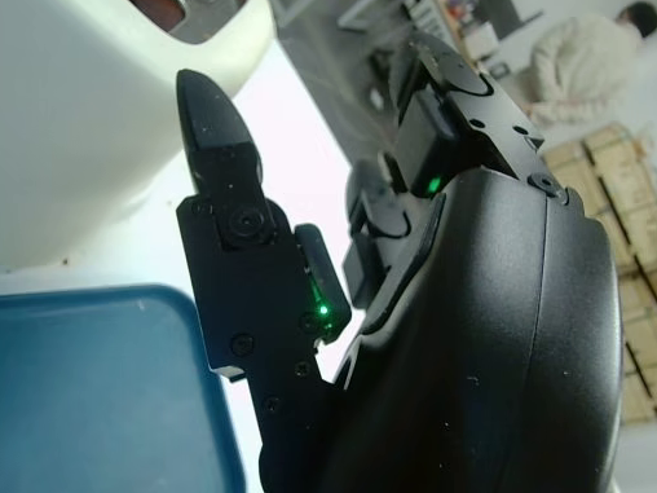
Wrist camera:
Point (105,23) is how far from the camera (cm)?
The depth is 11.0 cm.
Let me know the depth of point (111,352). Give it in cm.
22.2 cm or so.
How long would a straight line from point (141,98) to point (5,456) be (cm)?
My estimate is 16.9 cm.
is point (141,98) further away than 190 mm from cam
no
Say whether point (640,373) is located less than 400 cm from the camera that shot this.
yes
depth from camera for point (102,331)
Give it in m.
Roughly 0.224 m.
